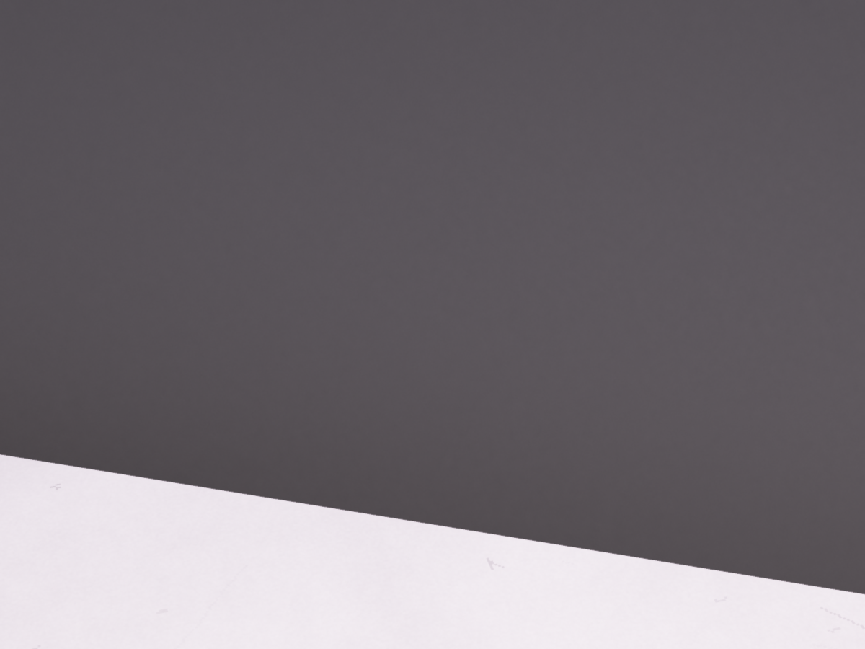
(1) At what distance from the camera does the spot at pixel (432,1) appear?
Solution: About 21.8 centimetres.
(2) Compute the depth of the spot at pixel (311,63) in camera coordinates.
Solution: Around 22.8 centimetres.
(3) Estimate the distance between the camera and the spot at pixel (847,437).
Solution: The camera is 23.6 centimetres from the spot at pixel (847,437).
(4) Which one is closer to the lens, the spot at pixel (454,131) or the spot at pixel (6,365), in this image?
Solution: The spot at pixel (454,131) is nearer.
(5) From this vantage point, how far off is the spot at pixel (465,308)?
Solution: Close to 24.3 centimetres.
